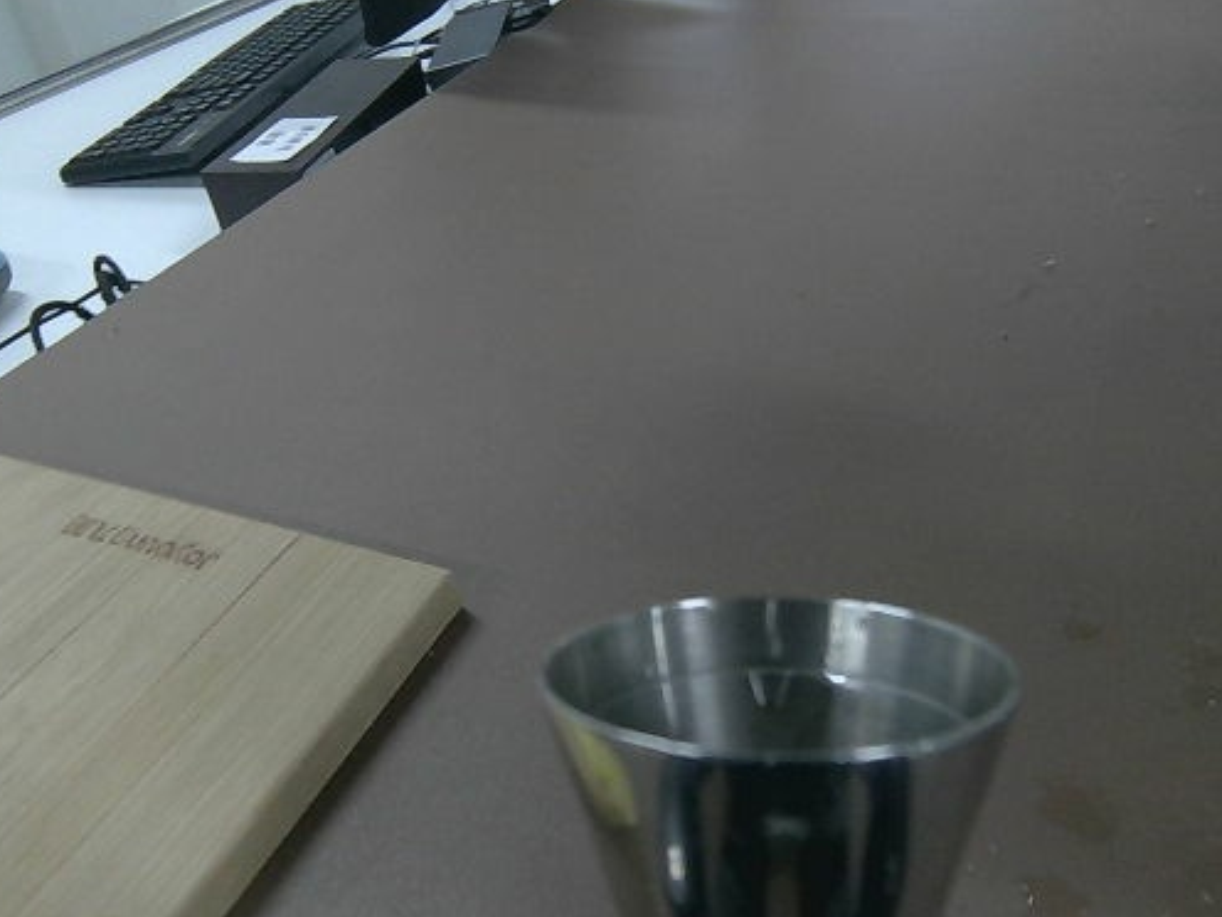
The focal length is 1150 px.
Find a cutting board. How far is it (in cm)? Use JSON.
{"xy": [134, 679], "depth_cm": 35.7}
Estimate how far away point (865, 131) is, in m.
0.68
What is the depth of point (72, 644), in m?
0.37
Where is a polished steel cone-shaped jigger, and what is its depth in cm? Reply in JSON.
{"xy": [784, 755], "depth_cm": 9.4}
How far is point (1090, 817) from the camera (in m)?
0.30
